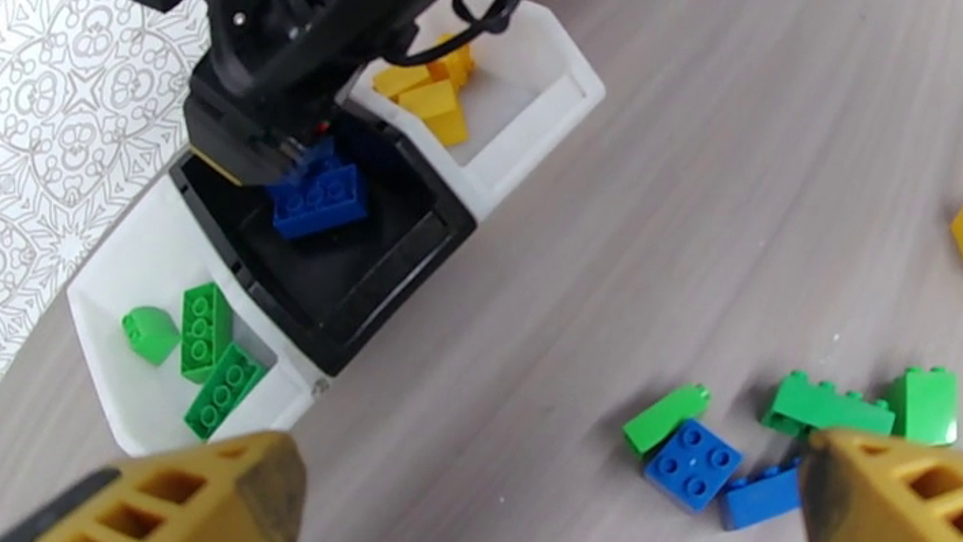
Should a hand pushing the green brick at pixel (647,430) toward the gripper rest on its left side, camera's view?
no
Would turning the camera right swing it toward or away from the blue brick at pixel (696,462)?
toward
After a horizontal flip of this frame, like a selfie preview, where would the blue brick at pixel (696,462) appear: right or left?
left
